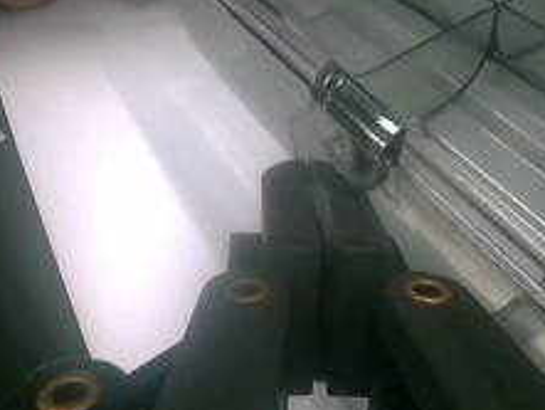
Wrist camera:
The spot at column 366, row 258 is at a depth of 0.077 meters.
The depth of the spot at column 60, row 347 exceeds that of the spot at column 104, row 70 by 0.041 meters.
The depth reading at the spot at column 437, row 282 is 0.073 meters.
